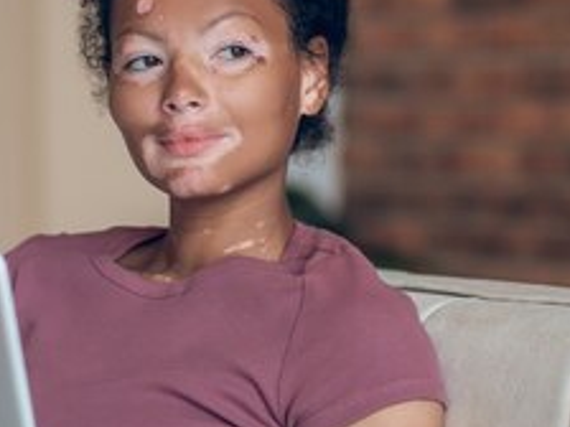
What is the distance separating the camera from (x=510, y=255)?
19.9 feet

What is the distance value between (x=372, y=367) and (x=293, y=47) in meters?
0.32

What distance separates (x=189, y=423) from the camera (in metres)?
1.95

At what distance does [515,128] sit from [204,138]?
4.03 meters

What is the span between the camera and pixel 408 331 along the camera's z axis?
1.95 metres

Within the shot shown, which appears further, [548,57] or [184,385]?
[548,57]

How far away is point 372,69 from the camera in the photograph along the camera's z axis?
21.1ft

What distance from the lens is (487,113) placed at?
610 cm

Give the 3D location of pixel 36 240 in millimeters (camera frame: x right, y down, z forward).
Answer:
(-210, 23, 2172)

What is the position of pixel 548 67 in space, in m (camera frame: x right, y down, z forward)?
(0.59, -0.33, 5.90)

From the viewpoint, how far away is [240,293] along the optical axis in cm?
201

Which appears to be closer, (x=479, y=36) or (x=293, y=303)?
(x=293, y=303)

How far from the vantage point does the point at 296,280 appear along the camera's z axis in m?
2.00

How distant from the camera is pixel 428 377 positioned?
191 centimetres

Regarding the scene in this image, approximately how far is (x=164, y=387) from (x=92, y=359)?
0.07 meters

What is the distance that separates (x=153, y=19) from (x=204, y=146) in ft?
0.36

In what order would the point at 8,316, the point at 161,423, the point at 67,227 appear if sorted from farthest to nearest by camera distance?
the point at 67,227, the point at 161,423, the point at 8,316

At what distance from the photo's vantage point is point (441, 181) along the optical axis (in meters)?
6.27

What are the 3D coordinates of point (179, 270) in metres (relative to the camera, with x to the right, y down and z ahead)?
(-0.09, 0.05, 2.13)

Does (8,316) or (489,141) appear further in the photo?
(489,141)

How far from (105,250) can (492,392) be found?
0.41m

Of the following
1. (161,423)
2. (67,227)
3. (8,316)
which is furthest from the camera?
(67,227)

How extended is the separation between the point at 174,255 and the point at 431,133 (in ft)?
13.7
